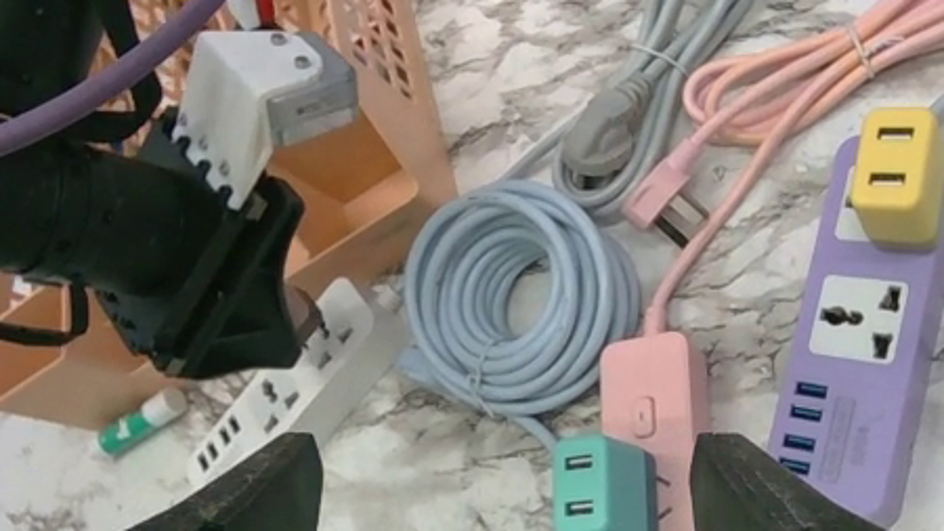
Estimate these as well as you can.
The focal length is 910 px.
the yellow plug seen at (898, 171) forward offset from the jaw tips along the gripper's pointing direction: 17.0 centimetres.
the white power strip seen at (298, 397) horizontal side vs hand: Left.
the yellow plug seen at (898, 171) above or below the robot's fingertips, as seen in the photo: Above.
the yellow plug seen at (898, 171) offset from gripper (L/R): 13.3 centimetres to the right.
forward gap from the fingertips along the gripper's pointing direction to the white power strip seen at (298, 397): 22.5 centimetres.
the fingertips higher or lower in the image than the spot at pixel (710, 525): Higher.
